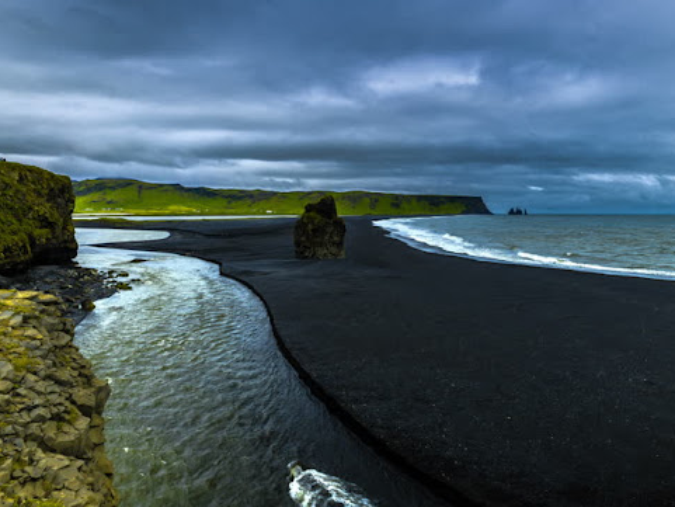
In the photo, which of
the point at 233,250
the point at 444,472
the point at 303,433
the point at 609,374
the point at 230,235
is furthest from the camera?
the point at 230,235

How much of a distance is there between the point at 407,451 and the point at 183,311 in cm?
1578

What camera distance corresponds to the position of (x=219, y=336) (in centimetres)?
1651

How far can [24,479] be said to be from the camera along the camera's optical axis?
17.8 ft

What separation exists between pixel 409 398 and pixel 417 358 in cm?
271

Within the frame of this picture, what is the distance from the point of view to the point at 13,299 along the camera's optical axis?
10.8 metres

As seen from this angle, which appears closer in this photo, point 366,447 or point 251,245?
point 366,447

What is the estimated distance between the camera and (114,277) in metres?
30.4

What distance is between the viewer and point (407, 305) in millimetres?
19947

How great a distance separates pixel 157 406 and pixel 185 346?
4.79 meters

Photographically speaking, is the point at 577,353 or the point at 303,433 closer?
the point at 303,433

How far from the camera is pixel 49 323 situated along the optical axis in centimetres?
1039

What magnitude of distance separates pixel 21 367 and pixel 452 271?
91.1 ft

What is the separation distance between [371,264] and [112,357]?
24.1m

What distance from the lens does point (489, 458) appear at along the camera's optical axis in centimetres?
786

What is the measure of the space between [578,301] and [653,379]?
34.1ft

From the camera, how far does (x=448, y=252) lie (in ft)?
158

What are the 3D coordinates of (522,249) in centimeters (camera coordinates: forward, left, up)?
(5610, -2681, 59)

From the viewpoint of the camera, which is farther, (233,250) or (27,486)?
(233,250)

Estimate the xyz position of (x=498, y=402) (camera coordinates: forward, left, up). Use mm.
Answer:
(9926, -4129, -3807)

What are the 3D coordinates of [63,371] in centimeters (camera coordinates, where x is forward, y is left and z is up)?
(862, 594, -256)

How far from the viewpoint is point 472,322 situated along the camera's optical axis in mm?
16870

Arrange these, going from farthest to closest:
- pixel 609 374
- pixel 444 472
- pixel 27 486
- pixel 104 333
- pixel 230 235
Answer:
1. pixel 230 235
2. pixel 104 333
3. pixel 609 374
4. pixel 444 472
5. pixel 27 486
